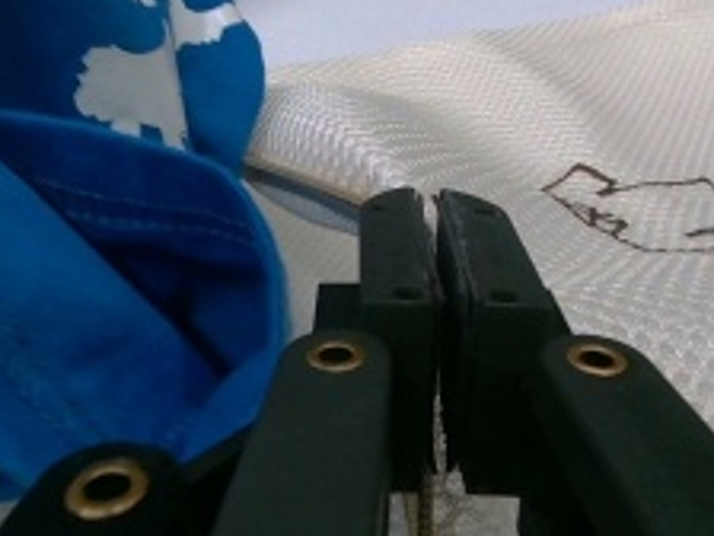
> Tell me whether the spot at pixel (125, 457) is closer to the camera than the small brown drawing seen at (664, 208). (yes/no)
yes
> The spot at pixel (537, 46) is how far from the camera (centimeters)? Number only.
31.0
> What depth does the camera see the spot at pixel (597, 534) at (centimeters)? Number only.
6.3
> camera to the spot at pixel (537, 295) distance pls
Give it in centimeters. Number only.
8.0
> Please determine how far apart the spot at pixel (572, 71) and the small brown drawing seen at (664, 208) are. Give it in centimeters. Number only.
8.8
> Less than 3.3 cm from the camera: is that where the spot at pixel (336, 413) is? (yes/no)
no
